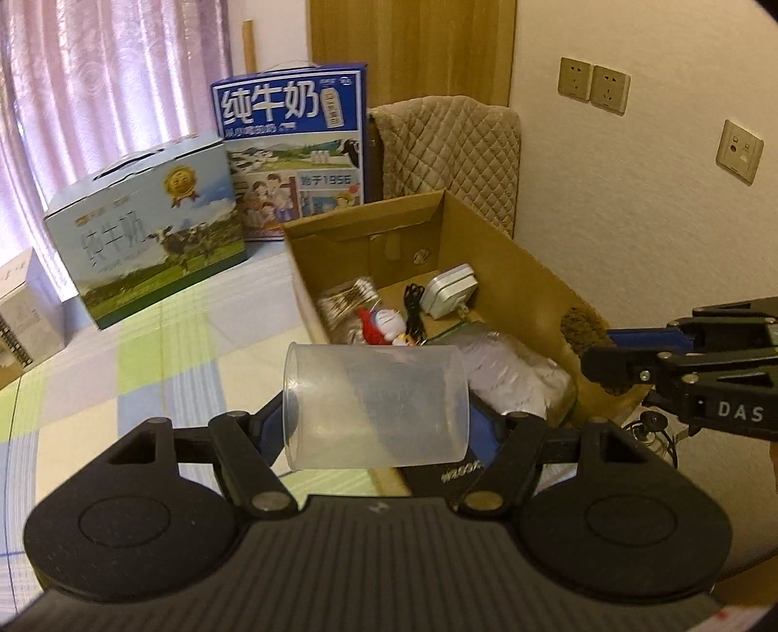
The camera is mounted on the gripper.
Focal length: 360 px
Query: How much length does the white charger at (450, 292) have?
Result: I make the white charger at (450, 292) about 2.9 inches.
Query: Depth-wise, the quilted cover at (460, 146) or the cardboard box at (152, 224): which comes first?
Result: The cardboard box, I think.
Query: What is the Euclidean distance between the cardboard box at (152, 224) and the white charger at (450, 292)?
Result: Looks like 15.6 inches.
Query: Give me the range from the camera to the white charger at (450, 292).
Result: Around 15.9 inches.
